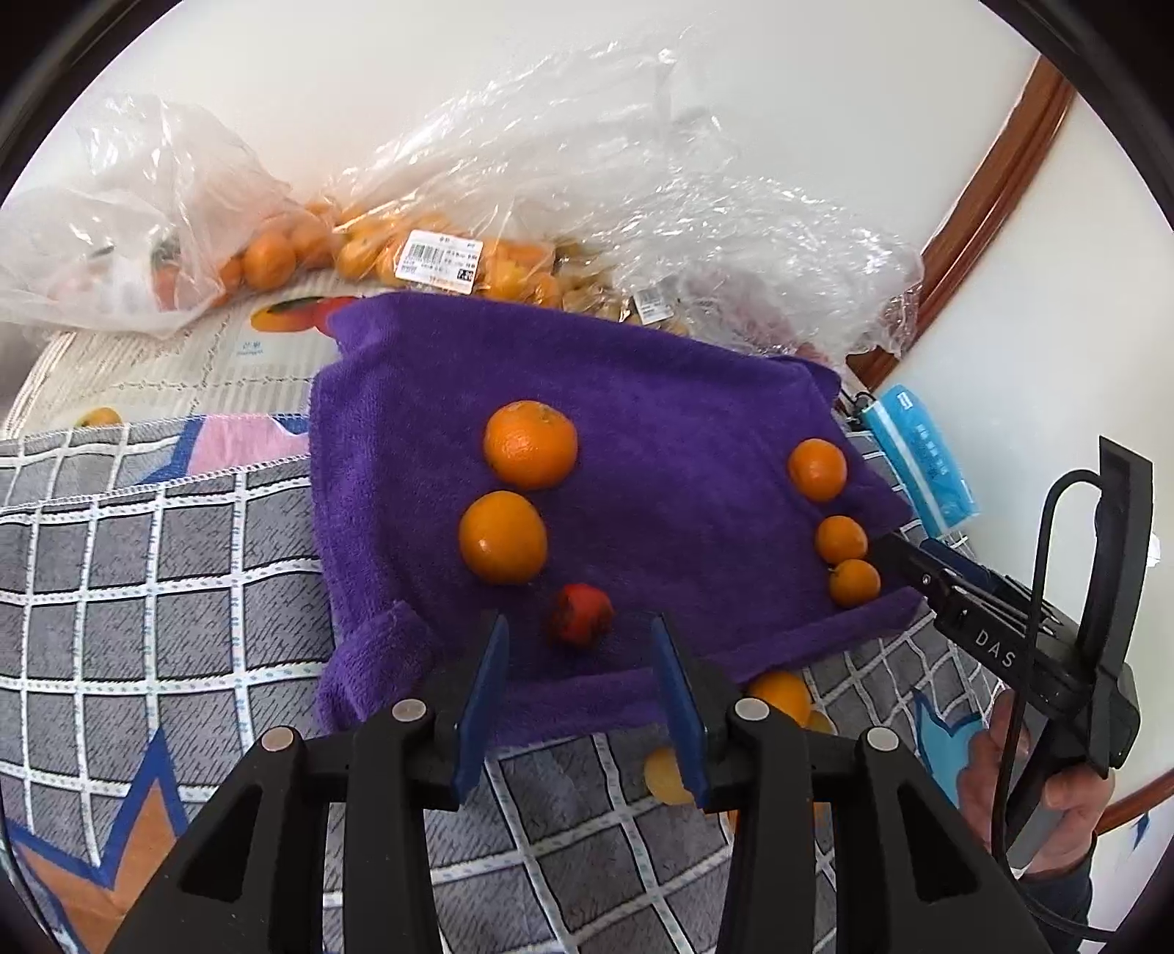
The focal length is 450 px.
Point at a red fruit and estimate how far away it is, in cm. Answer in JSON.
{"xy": [585, 614], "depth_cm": 16.1}
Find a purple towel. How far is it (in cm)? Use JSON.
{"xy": [679, 511], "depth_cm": 23.1}
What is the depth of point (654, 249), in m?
0.281
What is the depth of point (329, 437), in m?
0.146
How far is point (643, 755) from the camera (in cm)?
15.4
